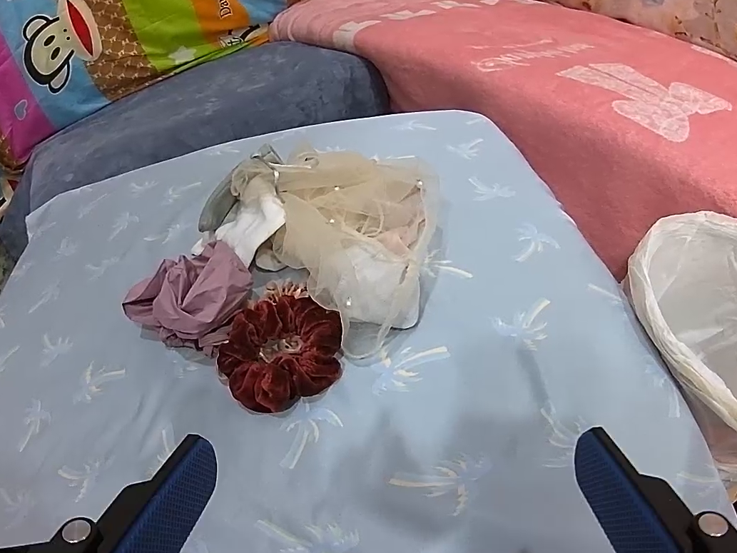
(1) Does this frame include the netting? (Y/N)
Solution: Y.
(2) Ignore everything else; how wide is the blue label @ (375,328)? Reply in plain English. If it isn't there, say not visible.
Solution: not visible
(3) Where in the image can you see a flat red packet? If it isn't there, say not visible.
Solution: not visible
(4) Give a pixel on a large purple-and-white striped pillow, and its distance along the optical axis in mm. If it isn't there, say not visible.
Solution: not visible
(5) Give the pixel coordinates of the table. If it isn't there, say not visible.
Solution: (88,413)
